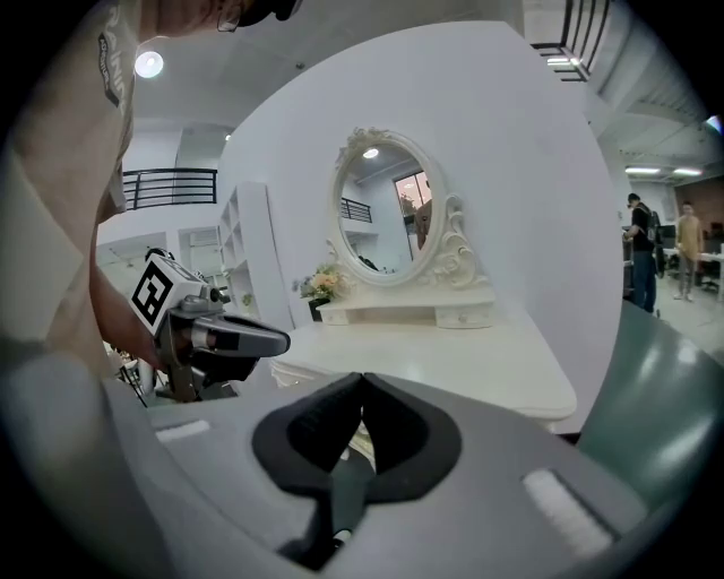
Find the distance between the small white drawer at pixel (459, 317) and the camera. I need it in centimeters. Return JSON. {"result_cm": 47.3}
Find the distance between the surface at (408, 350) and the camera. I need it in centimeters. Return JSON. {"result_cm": 45.1}
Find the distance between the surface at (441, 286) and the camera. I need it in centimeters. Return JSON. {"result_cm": 60.8}
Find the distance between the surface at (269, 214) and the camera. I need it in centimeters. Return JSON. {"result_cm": 130.2}
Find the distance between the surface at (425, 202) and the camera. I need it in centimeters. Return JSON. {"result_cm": 59.2}
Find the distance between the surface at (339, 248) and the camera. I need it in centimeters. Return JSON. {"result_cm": 84.8}
